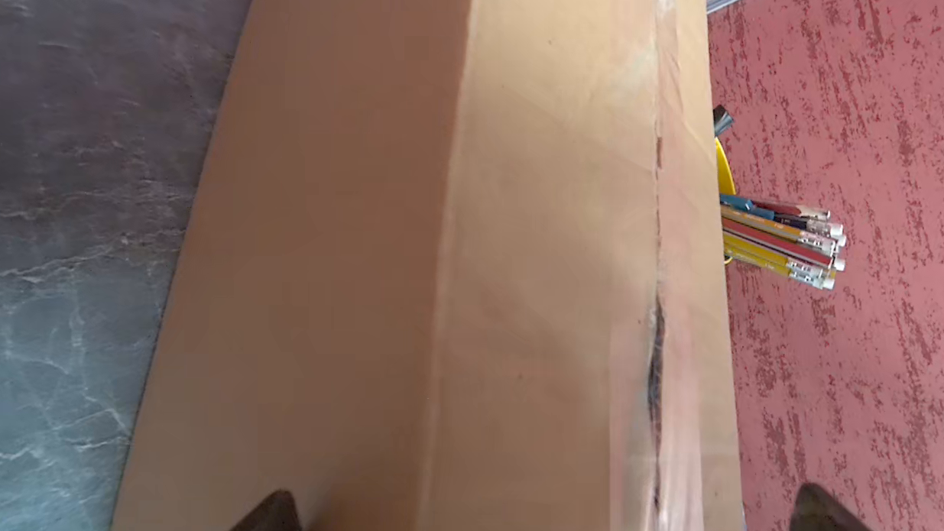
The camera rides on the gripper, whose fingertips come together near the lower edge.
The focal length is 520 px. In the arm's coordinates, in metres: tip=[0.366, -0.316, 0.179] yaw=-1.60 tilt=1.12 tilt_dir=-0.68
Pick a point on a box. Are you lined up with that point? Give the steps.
Box: at (441, 351)
Spot straight below the gripper: (184, 467)
Gap right in the picture ≈ -0.023 m, ignoring height (the point only appears right of the landing spot because of the viewpoint)
Gap up in the picture ≈ 0.026 m
Picture right, in the arm's axes = (cos(yaw), sin(yaw)) = (cos(-1.60), sin(-1.60)) = (-0.029, -1.000)
Picture up, in the arm's axes = (-sin(yaw), cos(yaw)) = (1.000, -0.029)
Move = gap right · picture right + gap up · picture up = -0.023 · (-0.029, -1.000) + 0.026 · (1.000, -0.029) = (0.027, 0.022) m
New position = tip + move = (0.366, -0.316) + (0.027, 0.022) = (0.393, -0.294) m
Length of the move = √(0.027² + 0.022²) = 0.035 m
Lined up (within 0.02 m)? 0.035 ≥ 0.02, so no
